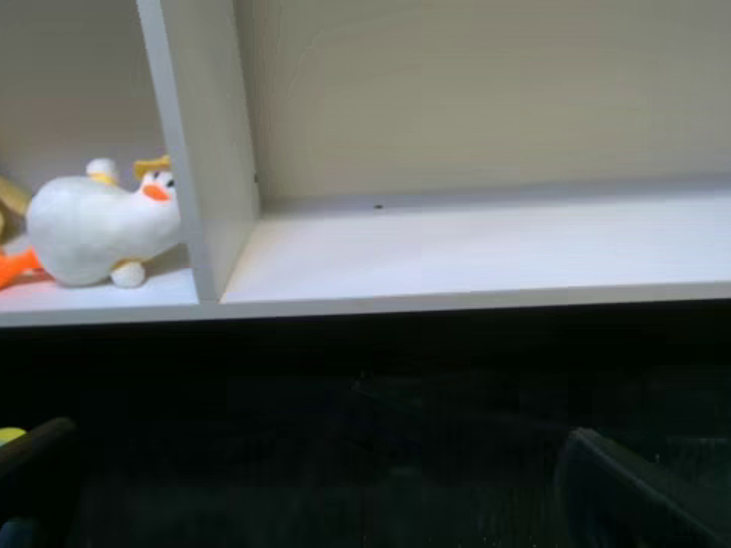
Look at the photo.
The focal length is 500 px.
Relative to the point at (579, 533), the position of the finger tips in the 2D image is higher.
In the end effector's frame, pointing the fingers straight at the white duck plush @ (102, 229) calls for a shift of 5.8 in left and 2.1 in down.
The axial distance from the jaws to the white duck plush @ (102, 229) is 9.0 in.
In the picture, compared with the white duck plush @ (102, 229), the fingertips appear lower.
